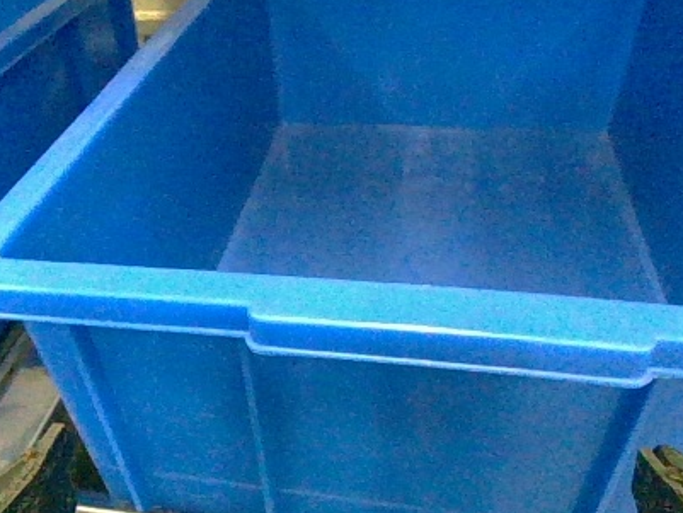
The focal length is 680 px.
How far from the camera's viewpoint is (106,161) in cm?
32.3

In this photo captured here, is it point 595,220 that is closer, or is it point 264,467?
point 264,467

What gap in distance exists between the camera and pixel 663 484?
9.1 centimetres

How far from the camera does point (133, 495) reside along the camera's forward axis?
304 millimetres

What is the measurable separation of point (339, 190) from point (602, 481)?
0.394 meters

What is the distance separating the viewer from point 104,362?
0.825ft

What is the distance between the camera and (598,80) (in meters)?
0.643

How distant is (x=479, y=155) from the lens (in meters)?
0.645

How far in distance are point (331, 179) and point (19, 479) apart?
547 millimetres

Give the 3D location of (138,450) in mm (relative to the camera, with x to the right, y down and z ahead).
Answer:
(-91, 87, 292)

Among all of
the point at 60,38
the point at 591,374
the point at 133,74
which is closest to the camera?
the point at 591,374

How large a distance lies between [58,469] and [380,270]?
17.06 inches

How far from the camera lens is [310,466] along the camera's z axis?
27.7 cm

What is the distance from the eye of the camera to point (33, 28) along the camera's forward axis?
0.439 m

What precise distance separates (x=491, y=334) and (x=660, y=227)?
0.371m

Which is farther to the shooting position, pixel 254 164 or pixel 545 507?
pixel 254 164

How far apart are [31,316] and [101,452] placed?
0.095m

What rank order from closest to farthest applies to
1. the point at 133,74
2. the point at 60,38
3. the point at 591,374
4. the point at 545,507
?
the point at 591,374 → the point at 545,507 → the point at 133,74 → the point at 60,38

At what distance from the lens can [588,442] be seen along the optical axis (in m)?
0.238

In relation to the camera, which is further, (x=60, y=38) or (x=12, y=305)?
(x=60, y=38)

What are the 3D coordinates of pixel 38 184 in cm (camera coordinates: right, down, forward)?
(-12.3, -2.9, 27.1)

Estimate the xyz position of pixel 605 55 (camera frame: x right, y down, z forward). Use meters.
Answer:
(0.232, -0.177, 0.630)

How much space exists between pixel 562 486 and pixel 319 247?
0.310m
